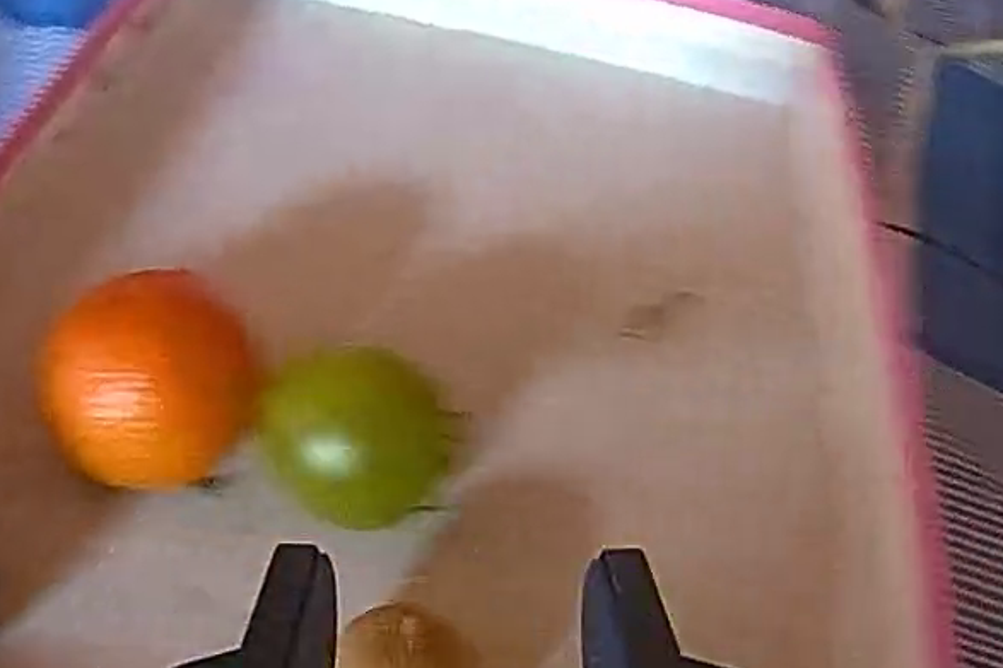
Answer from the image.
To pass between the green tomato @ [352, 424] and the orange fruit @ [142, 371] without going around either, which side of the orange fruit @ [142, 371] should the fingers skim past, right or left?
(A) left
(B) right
B
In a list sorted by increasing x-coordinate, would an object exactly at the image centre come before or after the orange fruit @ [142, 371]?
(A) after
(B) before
A
